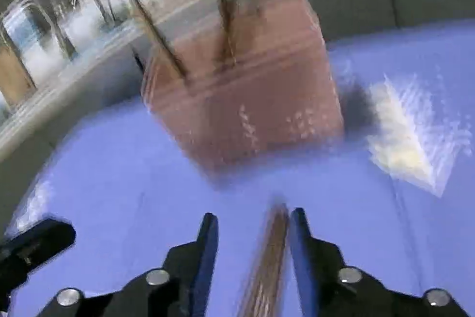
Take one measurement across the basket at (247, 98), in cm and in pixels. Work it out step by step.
Real size ≈ 13.9 cm
Edges: (221, 26), (258, 157)
Size in pixels = √((258 − 221)² + (157 − 26)²) = 136 px
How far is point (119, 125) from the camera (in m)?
0.516
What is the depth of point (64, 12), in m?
0.987
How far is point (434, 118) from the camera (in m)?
0.237
